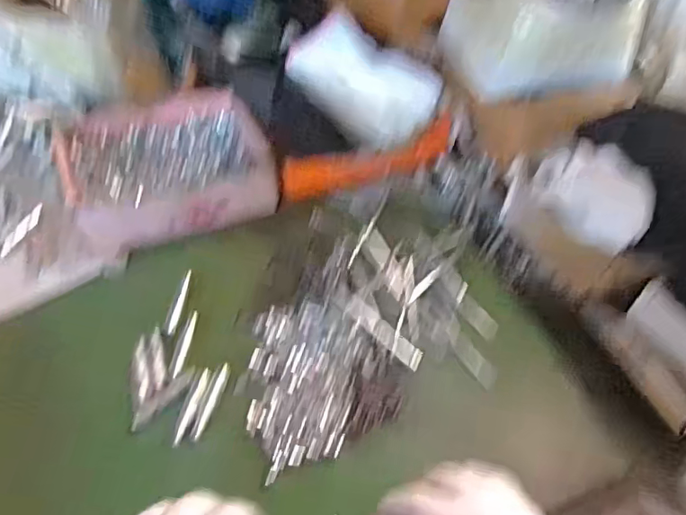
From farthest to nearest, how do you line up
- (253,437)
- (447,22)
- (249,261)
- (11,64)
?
(11,64)
(447,22)
(249,261)
(253,437)

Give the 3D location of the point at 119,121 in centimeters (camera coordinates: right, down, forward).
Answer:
(-22.3, -13.4, 56.7)

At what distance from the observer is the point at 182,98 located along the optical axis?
58.6 cm

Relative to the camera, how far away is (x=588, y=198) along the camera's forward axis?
431 millimetres

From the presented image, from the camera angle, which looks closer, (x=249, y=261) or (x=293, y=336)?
(x=293, y=336)

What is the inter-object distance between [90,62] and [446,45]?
13.76 inches

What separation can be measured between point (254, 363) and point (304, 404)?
5.3 cm

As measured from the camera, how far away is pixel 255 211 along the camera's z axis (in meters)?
0.521

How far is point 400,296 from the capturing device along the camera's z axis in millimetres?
460

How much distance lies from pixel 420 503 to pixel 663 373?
0.788 feet

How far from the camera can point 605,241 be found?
1.370ft

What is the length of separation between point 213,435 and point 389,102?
36.7 cm

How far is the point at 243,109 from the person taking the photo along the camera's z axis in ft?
1.856

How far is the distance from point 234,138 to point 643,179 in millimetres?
383

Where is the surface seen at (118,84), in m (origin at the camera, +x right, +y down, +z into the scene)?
(-0.222, -0.170, 0.565)

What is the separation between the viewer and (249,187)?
509 mm

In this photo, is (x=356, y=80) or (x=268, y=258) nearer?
(x=268, y=258)

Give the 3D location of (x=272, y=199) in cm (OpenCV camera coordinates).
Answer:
(-6.6, -5.3, 52.8)

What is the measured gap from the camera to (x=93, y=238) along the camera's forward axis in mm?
493

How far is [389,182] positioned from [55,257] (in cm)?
31.8

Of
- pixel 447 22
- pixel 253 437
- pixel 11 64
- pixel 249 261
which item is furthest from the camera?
pixel 11 64

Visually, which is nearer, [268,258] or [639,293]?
[639,293]

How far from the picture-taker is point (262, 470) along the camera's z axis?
0.368 meters
